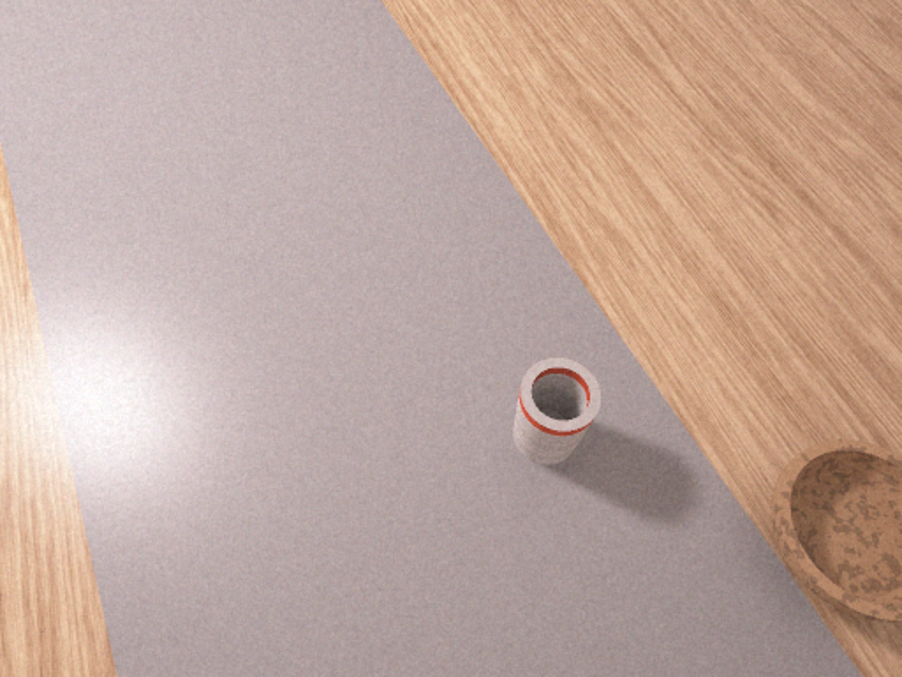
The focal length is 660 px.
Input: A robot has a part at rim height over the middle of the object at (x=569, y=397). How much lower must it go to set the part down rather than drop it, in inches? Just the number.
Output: 1.4
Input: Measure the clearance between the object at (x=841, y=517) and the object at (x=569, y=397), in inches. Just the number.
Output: 2.9
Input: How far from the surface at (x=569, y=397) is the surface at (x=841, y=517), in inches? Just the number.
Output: 4.6
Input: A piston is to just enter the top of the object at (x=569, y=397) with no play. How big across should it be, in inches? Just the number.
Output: 0.9
